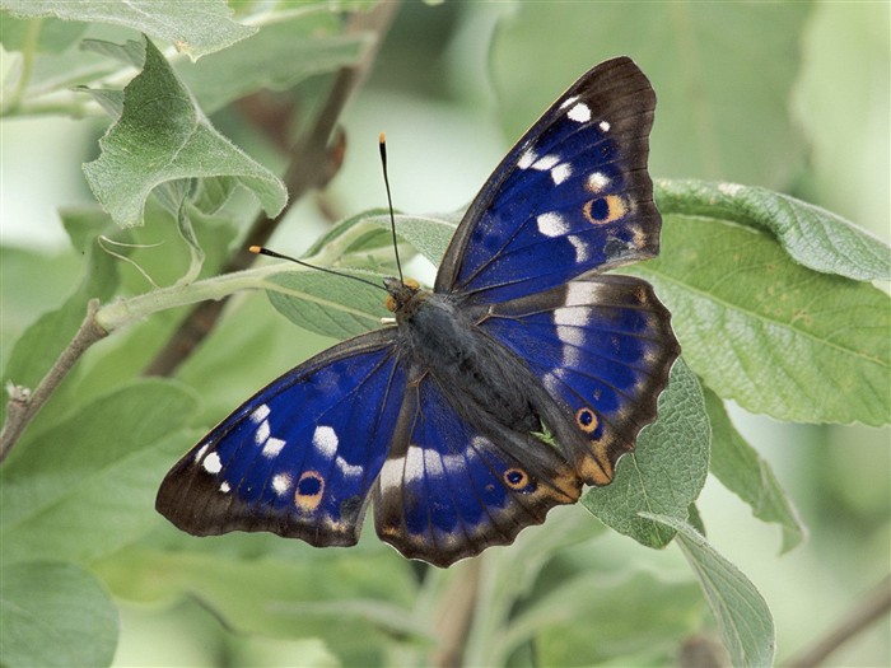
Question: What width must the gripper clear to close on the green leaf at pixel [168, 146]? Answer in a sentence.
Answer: That'd be about 16 millimeters.

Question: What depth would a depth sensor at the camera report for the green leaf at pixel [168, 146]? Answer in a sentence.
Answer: It's 163 millimeters away.

